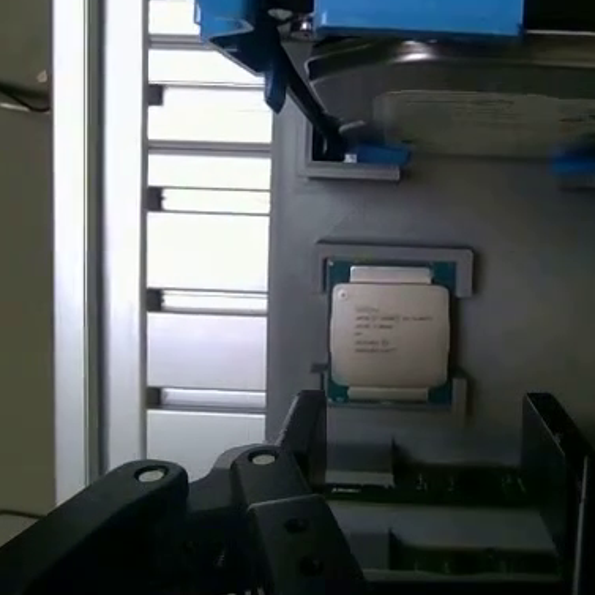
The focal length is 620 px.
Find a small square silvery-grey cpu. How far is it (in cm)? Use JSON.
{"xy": [387, 327], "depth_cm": 21.5}
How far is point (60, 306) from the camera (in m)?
0.24
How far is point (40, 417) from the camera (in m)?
1.06
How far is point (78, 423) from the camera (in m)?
0.24
